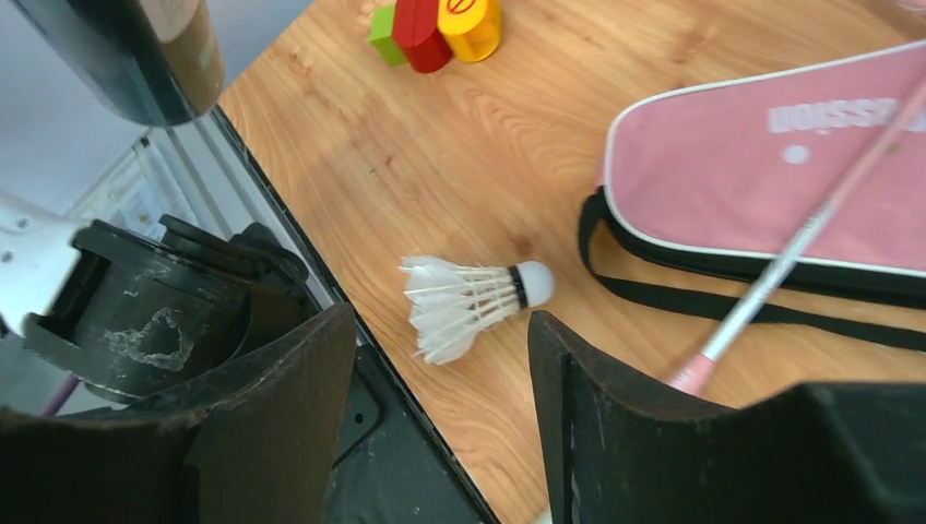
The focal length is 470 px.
sideways move needed to align with the white shuttlecock located at (470,300) in centimetres?
Approximately 1.2 cm right.
How far ahead of the fingertips is the white shuttlecock located at (470,300), measured along the gripper's pointing direction in centimetres?
6.6 cm in the pointing direction.
